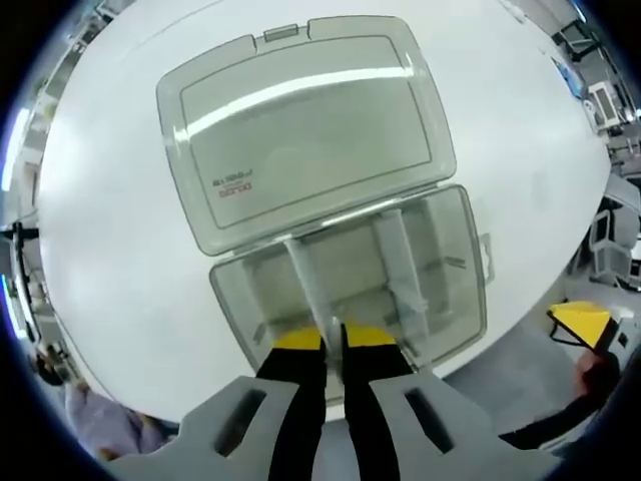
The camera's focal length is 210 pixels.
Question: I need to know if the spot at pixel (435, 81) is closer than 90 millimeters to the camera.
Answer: no

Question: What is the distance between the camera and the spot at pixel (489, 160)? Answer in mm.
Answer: roughly 164 millimeters

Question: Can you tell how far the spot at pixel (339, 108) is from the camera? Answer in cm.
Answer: roughly 10.6 centimeters

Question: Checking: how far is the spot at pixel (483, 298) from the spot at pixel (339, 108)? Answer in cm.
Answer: roughly 15.6 centimeters

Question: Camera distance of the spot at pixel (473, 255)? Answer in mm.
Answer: roughly 119 millimeters

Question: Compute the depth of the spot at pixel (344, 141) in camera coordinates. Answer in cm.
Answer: roughly 11.2 centimeters

